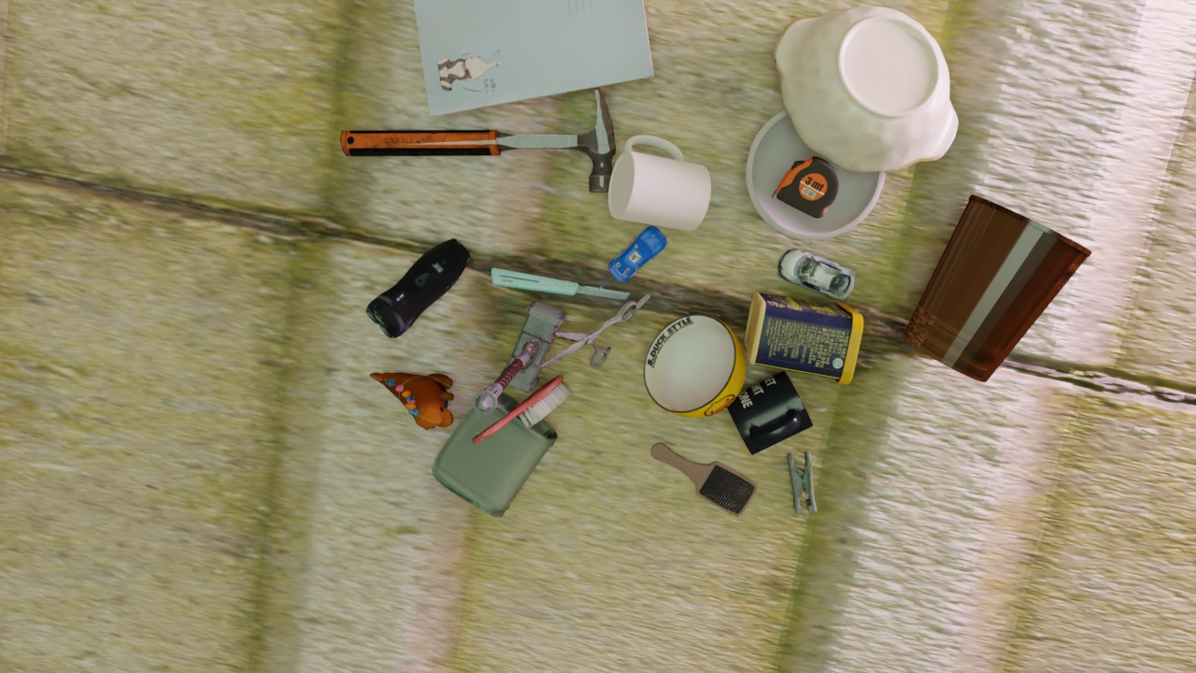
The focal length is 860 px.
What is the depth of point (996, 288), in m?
0.859
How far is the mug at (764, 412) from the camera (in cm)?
97.0
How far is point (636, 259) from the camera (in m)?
0.957
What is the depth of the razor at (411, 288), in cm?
99.5
